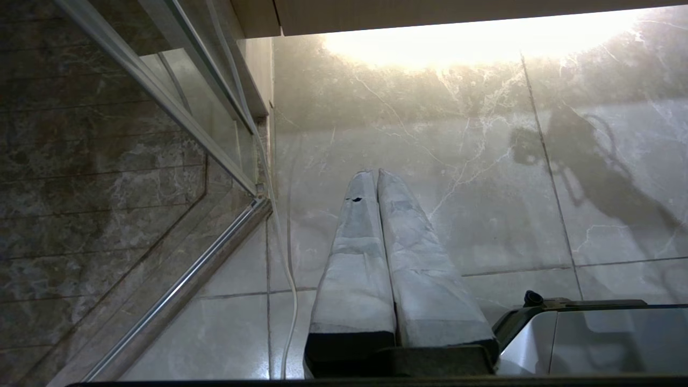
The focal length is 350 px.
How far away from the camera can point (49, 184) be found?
2.167ft

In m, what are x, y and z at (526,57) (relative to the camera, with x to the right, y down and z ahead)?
(0.404, -0.309, 0.771)

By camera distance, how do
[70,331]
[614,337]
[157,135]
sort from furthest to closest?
1. [157,135]
2. [70,331]
3. [614,337]

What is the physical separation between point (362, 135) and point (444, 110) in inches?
7.15

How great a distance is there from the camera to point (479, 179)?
695mm

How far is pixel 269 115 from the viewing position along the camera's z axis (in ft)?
2.259

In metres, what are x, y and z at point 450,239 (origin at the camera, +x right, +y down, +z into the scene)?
(0.203, 0.079, 0.663)

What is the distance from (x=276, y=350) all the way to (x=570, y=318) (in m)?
0.442

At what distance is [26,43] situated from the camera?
29.57 inches

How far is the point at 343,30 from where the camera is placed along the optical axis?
53.5cm

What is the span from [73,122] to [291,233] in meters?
0.486

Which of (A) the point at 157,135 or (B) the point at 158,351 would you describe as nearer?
(B) the point at 158,351

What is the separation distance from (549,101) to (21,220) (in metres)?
1.053

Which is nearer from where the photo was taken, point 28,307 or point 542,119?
point 28,307

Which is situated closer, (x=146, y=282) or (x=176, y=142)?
(x=146, y=282)

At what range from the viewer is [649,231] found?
66.9 centimetres

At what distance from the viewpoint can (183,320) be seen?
0.611 metres

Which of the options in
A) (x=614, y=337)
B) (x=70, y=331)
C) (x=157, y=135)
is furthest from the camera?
(x=157, y=135)

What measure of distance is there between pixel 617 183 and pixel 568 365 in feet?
1.510

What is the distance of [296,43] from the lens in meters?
0.774

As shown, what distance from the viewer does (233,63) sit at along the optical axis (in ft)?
1.696

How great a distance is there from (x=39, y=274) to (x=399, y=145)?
69.2 cm

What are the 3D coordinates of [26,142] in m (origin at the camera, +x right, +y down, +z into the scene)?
(-0.612, -0.108, 0.687)
